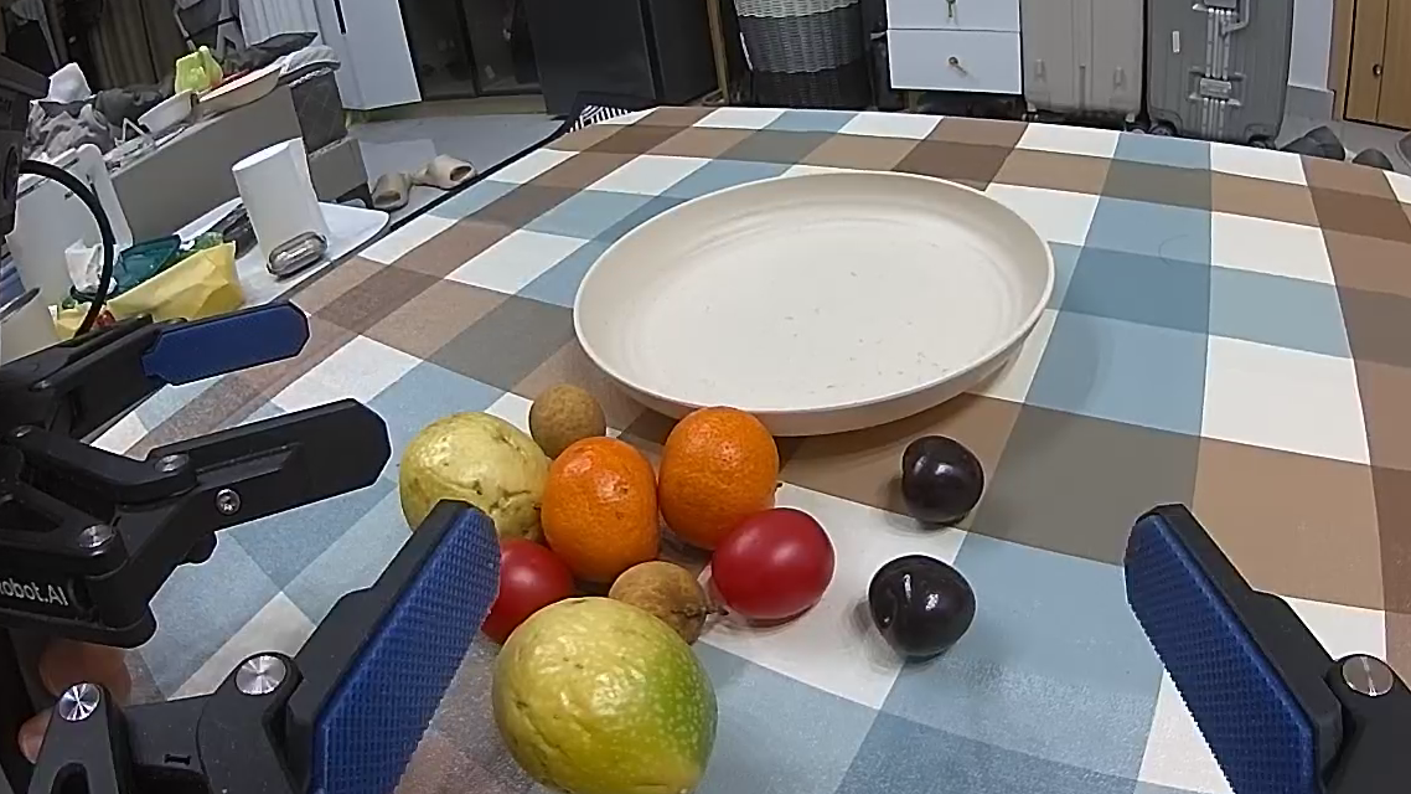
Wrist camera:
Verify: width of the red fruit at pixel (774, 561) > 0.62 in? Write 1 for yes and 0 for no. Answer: 1
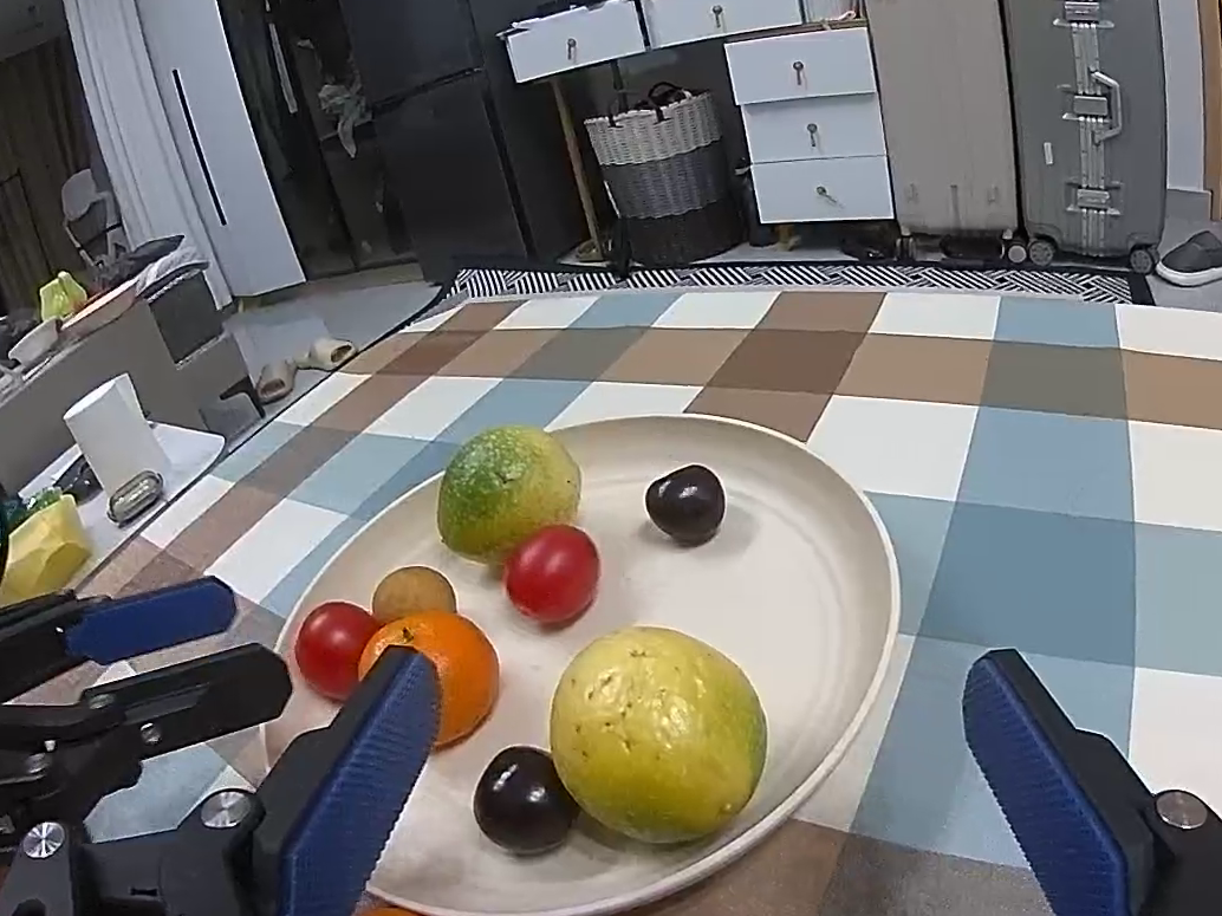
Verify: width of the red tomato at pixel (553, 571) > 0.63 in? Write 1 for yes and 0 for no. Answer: 1
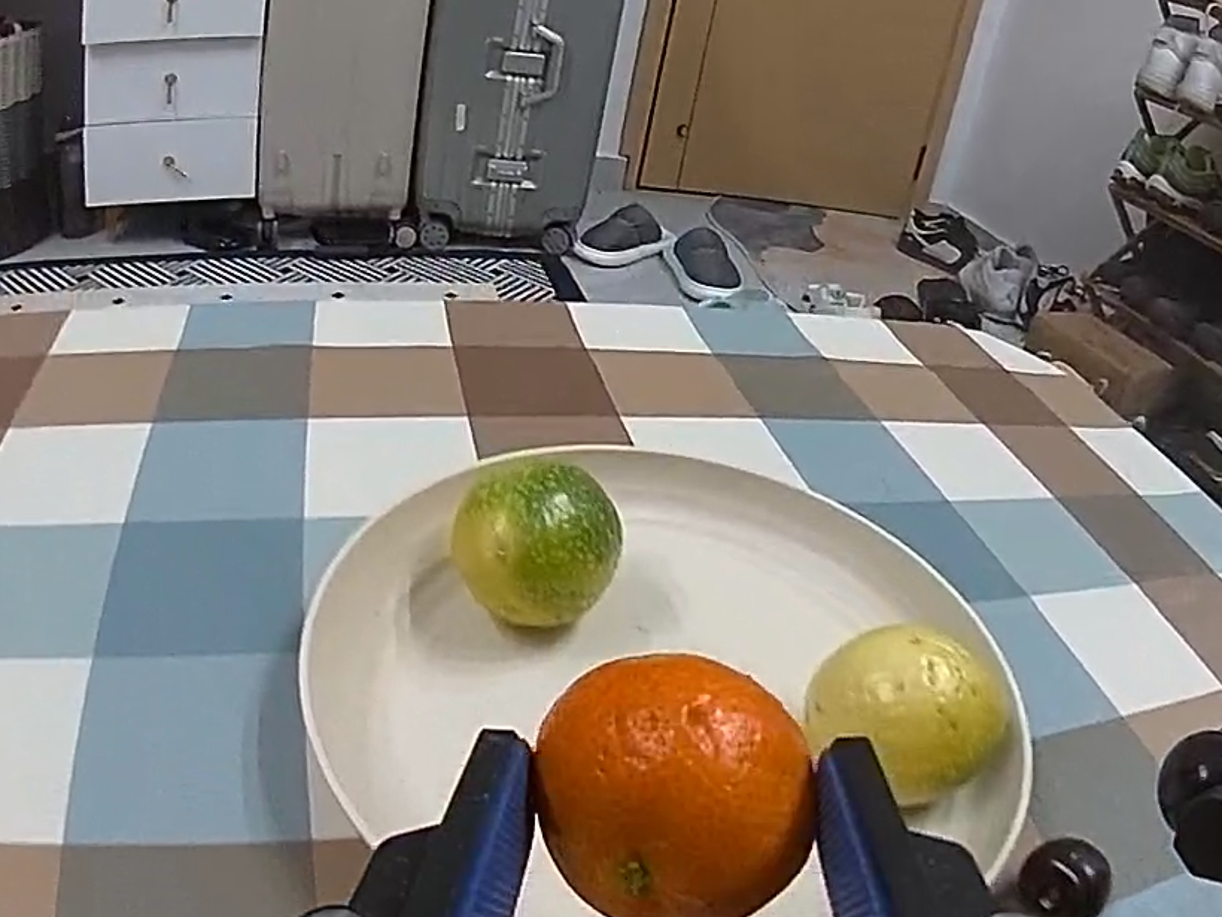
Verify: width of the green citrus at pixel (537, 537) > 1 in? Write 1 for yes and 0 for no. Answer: 1
